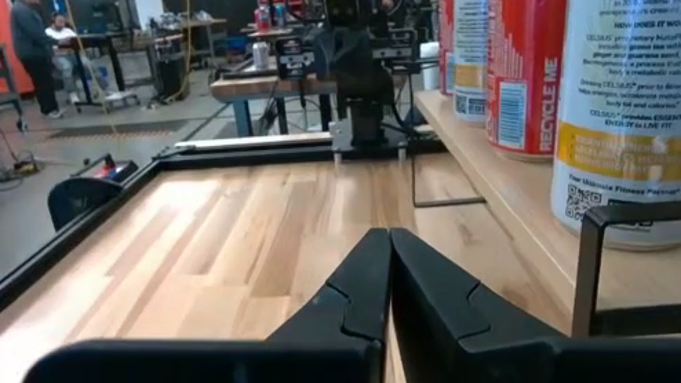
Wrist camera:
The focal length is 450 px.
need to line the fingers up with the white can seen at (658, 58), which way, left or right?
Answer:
From what I can see, right.
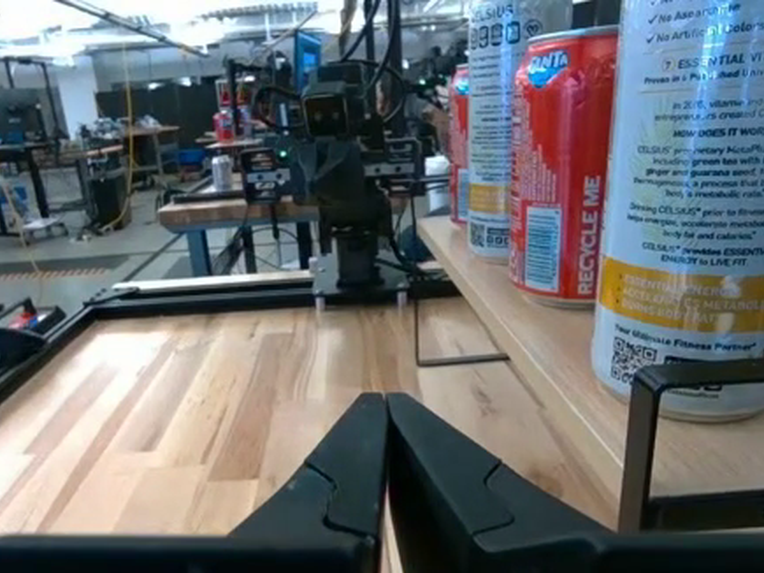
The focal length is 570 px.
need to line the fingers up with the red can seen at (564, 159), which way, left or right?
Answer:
From what I can see, right.
